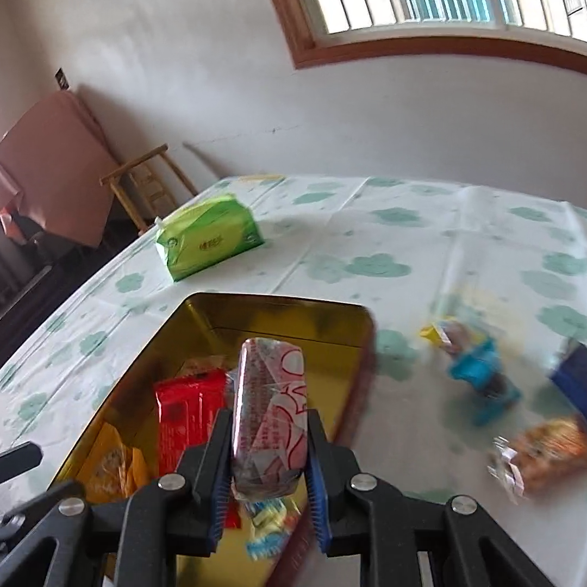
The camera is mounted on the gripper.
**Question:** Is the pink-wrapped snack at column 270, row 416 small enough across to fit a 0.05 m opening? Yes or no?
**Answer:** Yes.

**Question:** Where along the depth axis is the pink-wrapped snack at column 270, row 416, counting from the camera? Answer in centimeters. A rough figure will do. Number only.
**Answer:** 10

